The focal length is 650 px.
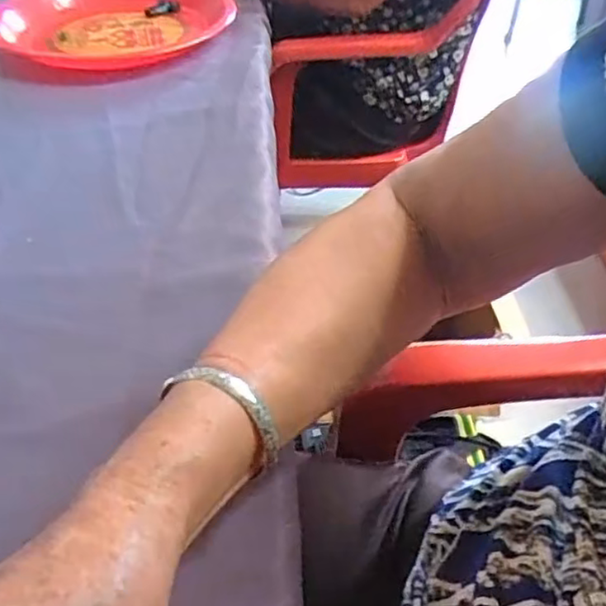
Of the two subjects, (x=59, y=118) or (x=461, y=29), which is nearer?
(x=59, y=118)

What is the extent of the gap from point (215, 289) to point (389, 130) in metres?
0.595

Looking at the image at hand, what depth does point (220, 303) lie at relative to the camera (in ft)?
1.342

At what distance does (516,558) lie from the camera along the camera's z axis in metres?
0.257

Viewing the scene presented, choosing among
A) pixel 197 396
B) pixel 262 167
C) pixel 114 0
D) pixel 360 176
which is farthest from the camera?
pixel 360 176

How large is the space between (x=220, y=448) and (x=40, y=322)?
21.1 cm

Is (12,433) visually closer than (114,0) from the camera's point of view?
Yes

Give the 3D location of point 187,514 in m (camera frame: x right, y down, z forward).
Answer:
(-0.039, 0.071, 0.214)

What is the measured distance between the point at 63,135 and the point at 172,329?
276mm

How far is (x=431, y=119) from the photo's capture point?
3.149 feet

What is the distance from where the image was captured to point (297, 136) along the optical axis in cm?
88.9

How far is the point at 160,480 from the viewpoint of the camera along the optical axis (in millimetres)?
211

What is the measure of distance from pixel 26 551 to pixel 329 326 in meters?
0.147

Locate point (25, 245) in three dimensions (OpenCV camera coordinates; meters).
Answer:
(-0.191, -0.039, 0.453)

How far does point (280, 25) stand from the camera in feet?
2.801

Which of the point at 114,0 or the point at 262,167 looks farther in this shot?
the point at 114,0

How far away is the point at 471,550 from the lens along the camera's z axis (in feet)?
0.943

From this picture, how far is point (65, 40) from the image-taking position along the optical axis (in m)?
0.714

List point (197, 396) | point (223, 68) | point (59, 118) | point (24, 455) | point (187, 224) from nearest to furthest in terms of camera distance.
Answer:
point (197, 396) → point (24, 455) → point (187, 224) → point (59, 118) → point (223, 68)

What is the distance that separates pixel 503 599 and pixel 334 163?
0.777 meters

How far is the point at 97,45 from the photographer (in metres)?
0.695

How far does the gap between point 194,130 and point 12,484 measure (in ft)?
1.173

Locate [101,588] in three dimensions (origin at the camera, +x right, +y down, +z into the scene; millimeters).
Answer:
(-58, 82, 182)
